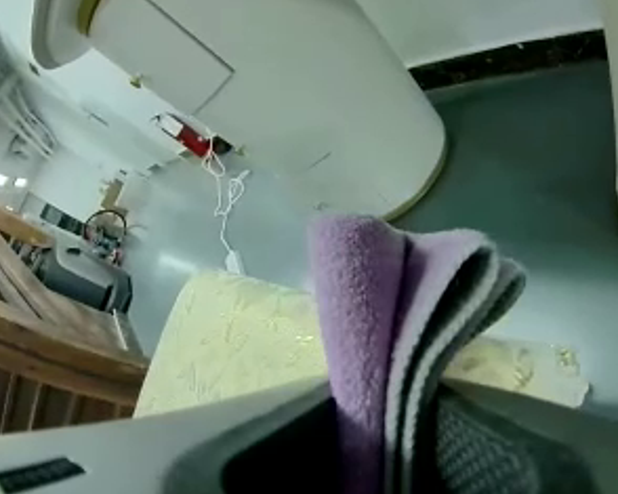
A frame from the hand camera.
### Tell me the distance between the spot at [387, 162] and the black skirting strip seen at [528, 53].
46.2 centimetres.

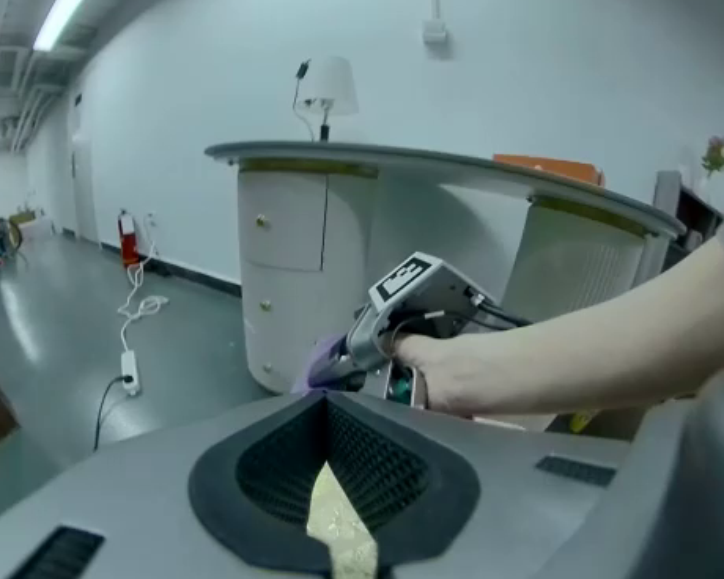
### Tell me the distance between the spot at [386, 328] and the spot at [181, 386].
85.2 centimetres.

